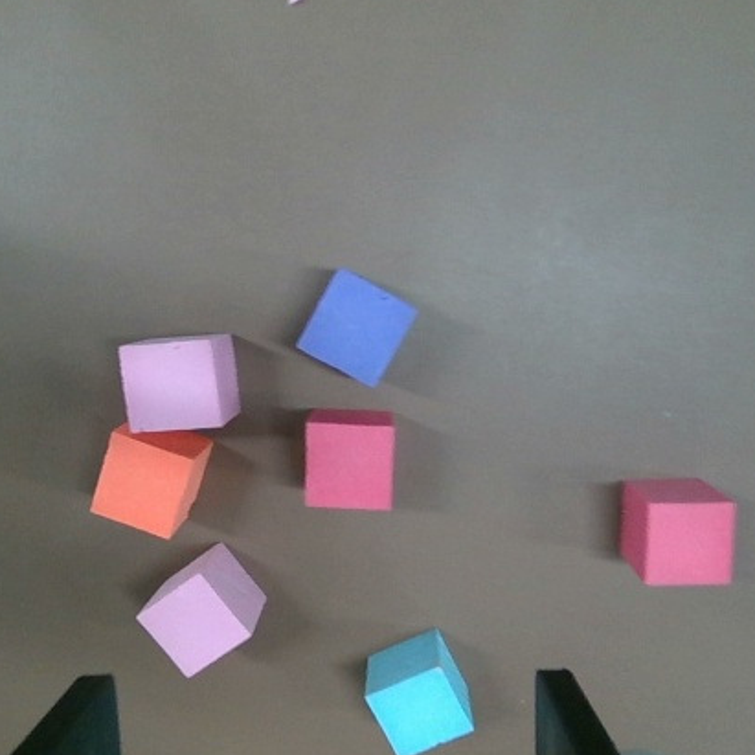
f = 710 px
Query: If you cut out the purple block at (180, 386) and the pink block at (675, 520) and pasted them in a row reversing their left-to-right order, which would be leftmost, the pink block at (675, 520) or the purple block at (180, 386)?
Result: The pink block.
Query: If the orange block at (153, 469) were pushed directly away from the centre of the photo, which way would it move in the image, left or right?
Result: Left.
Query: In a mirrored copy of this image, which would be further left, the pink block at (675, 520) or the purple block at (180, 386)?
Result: The pink block.
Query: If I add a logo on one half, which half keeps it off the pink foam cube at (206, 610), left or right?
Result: Right.
